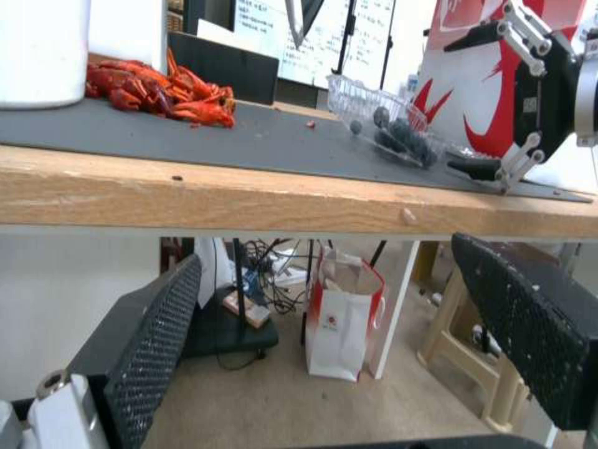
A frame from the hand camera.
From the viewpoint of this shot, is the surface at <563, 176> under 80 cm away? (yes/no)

Yes.

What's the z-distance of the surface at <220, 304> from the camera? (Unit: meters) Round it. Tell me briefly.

The surface at <220, 304> sits 1.29 m from the camera.

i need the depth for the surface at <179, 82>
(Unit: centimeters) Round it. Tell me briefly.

The surface at <179, 82> sits 36 cm from the camera.

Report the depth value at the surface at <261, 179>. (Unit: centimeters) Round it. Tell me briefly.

Measured from the camera, the surface at <261, 179> is 22 cm away.

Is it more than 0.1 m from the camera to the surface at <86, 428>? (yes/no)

No.

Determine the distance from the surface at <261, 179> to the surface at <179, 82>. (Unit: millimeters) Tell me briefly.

Measured point to point, the surface at <261, 179> and the surface at <179, 82> are 211 mm apart.

